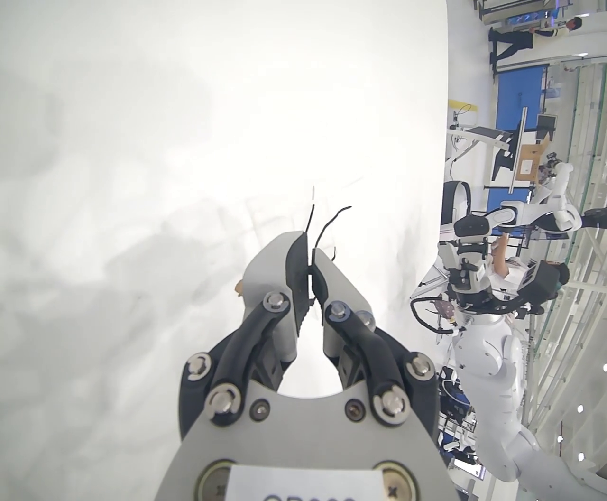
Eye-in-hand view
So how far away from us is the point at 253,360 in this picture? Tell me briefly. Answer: It's about 7.1 centimetres away.
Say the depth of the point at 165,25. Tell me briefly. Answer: Estimated at 11.1 centimetres.
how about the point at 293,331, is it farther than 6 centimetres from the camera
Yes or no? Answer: yes
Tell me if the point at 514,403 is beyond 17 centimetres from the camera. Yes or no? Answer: yes
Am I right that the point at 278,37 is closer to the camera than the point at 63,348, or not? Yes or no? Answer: no
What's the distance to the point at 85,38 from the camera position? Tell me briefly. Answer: I'd estimate 8.9 centimetres.
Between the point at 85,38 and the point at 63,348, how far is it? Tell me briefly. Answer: Straight line: 14.6 centimetres.
